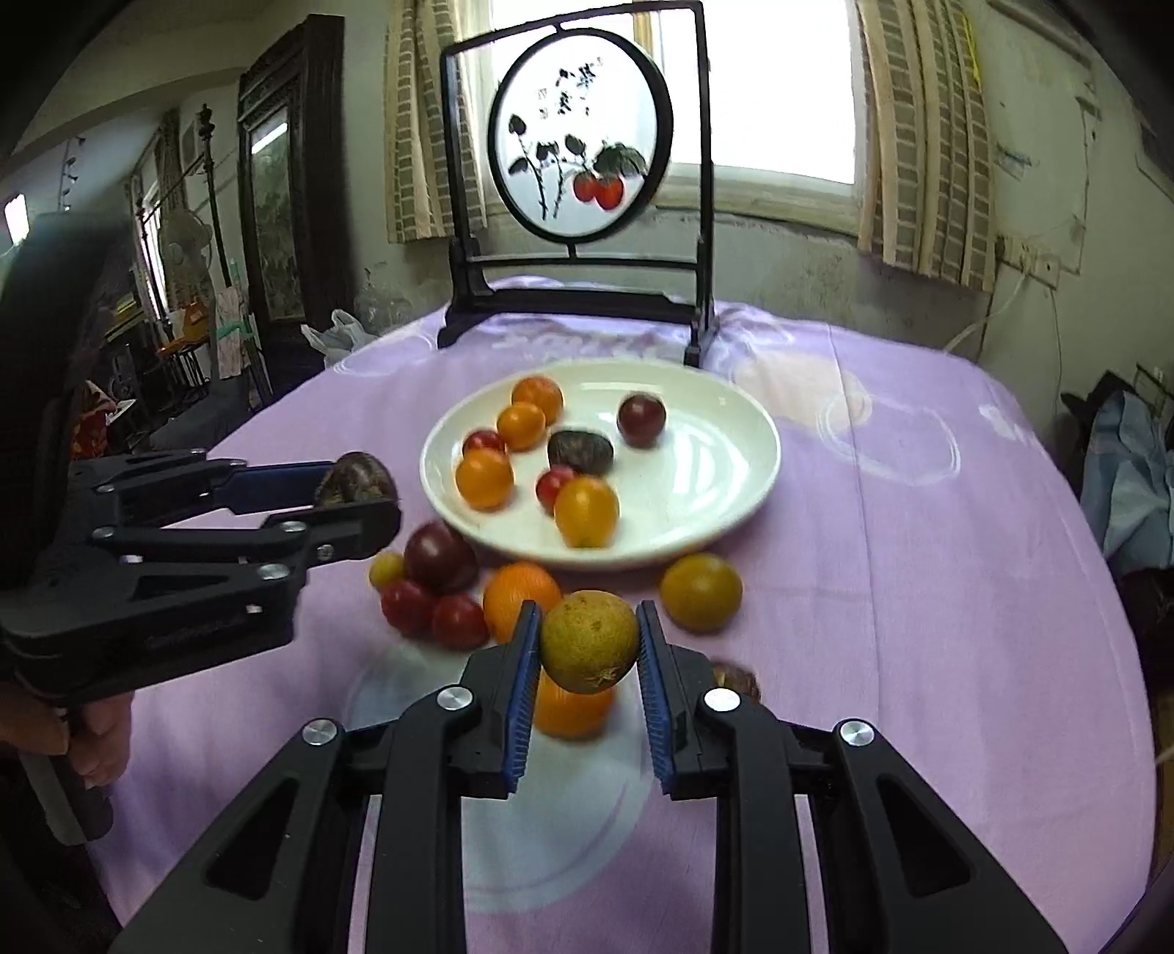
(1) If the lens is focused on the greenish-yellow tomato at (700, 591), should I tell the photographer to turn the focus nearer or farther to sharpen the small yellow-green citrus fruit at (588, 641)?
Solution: nearer
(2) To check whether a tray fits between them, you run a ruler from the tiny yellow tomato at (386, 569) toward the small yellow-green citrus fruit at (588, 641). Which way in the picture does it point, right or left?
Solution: right
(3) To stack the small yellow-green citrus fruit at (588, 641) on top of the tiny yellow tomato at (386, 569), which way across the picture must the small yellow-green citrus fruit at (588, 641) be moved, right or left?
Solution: left
